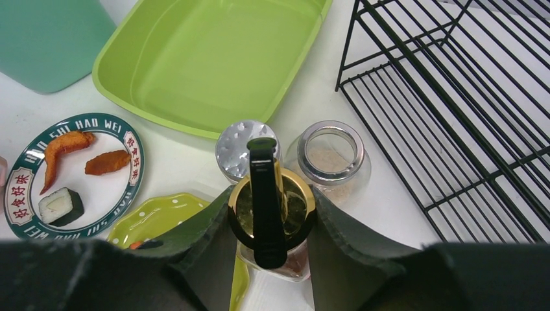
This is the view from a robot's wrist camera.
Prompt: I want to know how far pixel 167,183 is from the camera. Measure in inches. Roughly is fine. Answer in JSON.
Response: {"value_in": 16}

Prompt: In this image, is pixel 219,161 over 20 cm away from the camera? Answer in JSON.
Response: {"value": true}

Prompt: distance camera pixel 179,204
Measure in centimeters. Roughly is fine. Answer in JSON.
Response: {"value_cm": 37}

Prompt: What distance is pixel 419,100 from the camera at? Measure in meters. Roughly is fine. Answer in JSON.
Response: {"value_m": 0.41}

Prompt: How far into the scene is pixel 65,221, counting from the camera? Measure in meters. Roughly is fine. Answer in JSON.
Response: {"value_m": 0.37}

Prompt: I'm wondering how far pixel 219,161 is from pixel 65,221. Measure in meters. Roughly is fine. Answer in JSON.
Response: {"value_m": 0.28}

